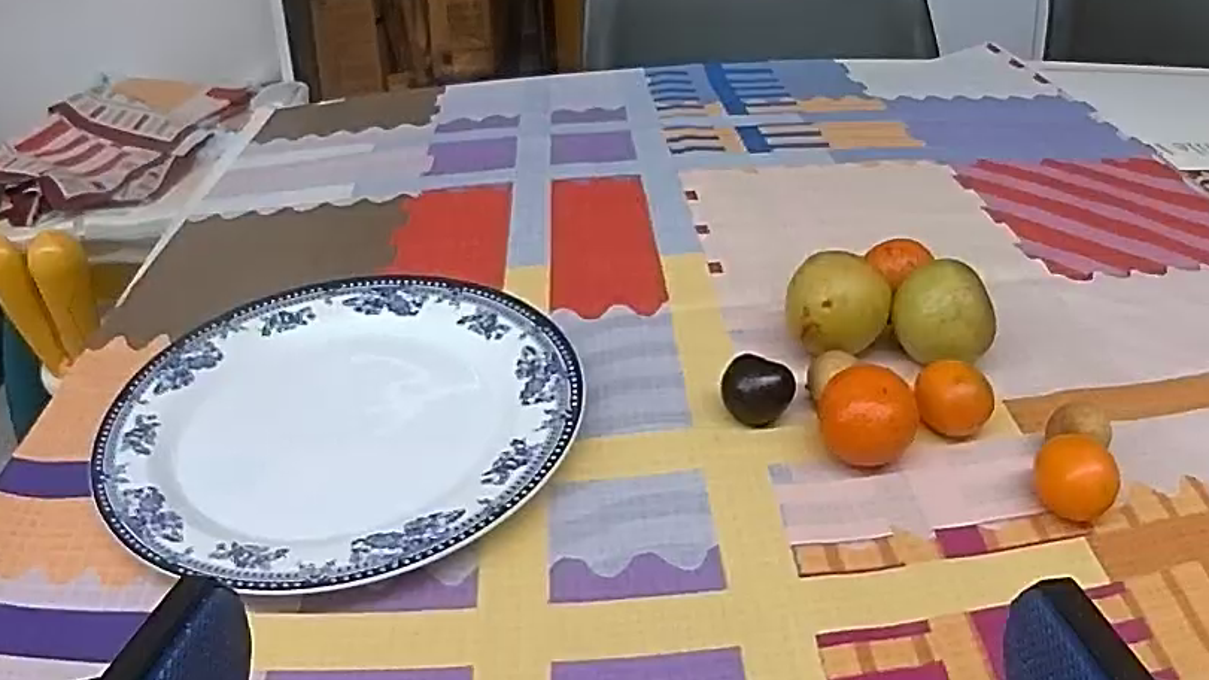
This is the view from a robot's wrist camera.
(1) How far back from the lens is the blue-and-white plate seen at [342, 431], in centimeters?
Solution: 38.0 centimeters
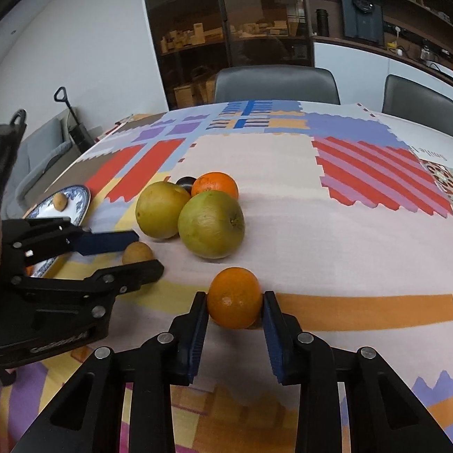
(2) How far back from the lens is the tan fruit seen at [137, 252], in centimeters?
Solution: 15.2 centimeters
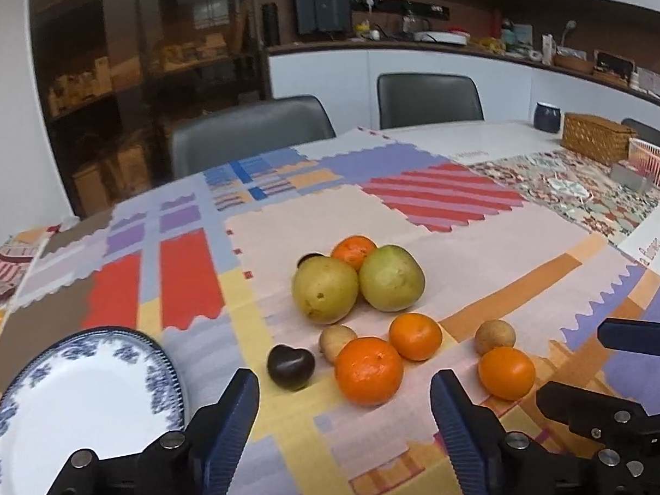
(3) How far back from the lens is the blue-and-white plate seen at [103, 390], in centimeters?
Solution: 20.0 centimeters
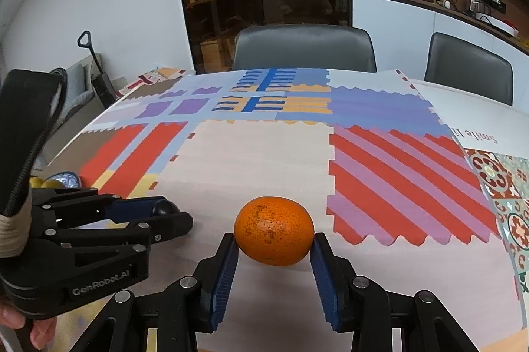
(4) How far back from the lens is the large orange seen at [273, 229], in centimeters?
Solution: 10.1 centimeters
